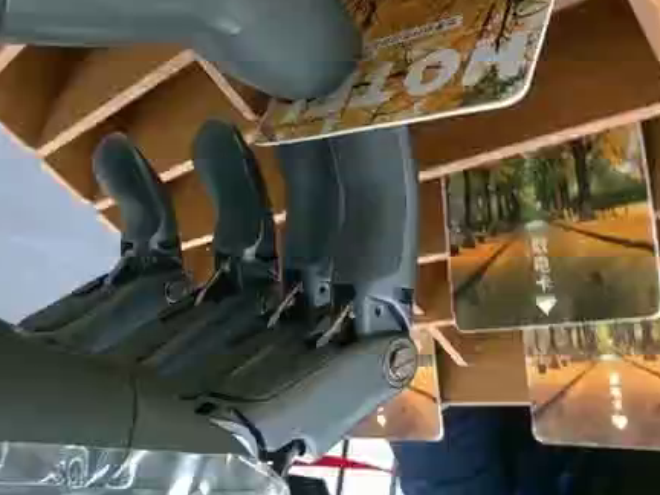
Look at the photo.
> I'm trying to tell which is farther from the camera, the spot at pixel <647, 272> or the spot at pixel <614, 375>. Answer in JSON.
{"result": "spot at pixel <614, 375>"}
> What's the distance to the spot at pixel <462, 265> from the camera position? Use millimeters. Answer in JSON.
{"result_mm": 192}
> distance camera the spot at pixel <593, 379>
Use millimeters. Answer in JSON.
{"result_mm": 210}
